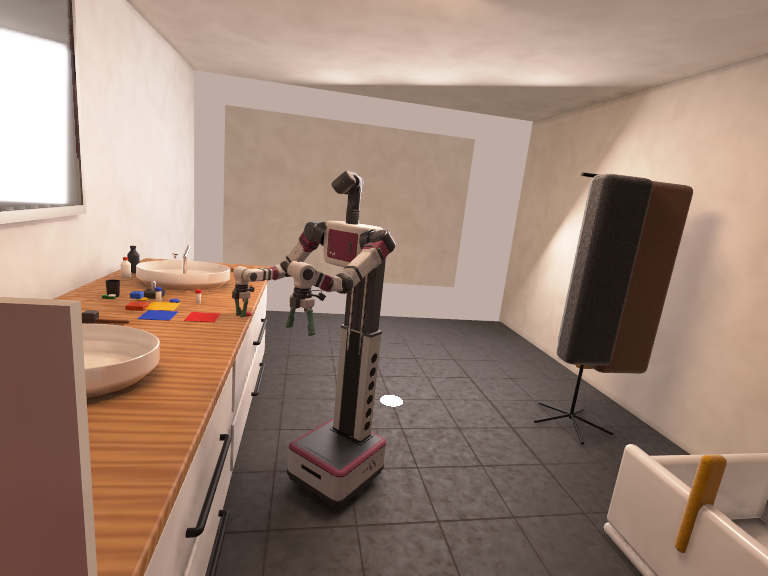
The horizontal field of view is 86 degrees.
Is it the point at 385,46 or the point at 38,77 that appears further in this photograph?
the point at 385,46

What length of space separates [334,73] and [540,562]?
13.838 ft

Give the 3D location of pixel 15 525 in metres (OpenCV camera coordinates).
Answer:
(-0.503, 0.324, 0.562)

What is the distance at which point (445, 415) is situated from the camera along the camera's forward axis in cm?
313.9

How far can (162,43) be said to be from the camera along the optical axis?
11.651ft

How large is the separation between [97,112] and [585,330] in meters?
3.38

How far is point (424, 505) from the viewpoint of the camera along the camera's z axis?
2194mm

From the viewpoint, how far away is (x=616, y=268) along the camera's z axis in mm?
2622

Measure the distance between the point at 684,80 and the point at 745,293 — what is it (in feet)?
5.65

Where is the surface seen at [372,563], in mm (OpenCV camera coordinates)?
(-51, 1215, 1818)

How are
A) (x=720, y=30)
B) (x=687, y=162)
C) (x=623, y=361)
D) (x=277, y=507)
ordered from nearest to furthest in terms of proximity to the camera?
(x=277, y=507), (x=720, y=30), (x=623, y=361), (x=687, y=162)

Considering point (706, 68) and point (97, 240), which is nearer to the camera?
point (97, 240)

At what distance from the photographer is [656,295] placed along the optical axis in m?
2.84

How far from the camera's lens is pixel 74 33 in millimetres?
2168

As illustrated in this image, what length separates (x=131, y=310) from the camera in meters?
2.02

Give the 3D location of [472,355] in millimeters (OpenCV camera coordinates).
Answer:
(954, 727, 4442)

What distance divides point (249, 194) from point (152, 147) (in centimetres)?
342.3

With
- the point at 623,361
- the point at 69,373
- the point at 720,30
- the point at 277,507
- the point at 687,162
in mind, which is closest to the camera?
the point at 69,373

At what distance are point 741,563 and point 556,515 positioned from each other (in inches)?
33.78

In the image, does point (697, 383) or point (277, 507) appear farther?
point (697, 383)

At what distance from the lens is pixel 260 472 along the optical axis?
2313 mm

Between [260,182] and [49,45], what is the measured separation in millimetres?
4912

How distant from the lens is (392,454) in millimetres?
2598
